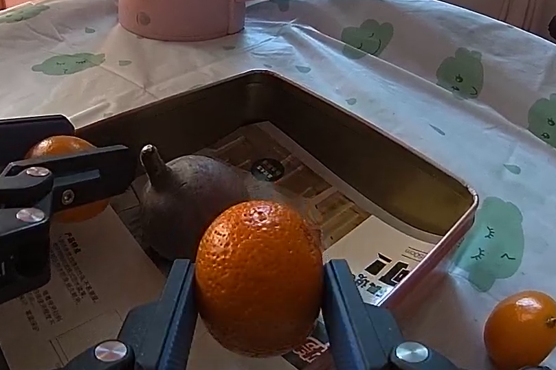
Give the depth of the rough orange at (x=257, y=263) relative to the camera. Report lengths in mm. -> Looks like 105 mm.
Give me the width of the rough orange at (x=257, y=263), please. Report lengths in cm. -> About 3.4 cm.
